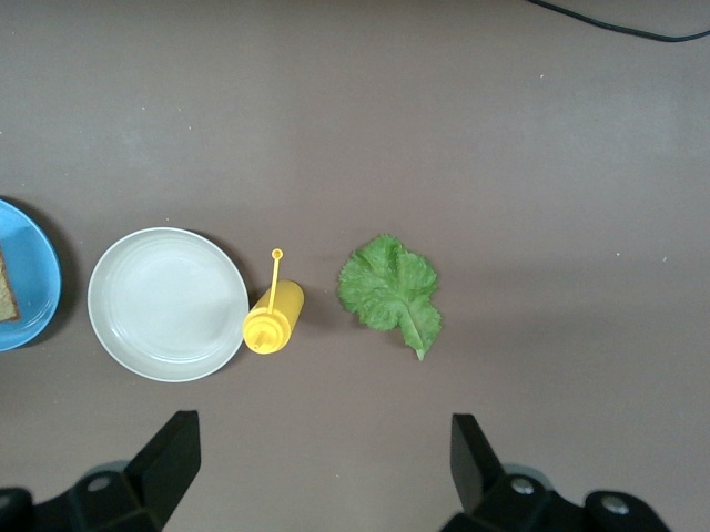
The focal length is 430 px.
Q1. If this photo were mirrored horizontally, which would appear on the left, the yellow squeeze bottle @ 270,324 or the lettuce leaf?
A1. the lettuce leaf

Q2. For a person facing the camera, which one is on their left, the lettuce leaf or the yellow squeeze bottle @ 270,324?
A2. the lettuce leaf

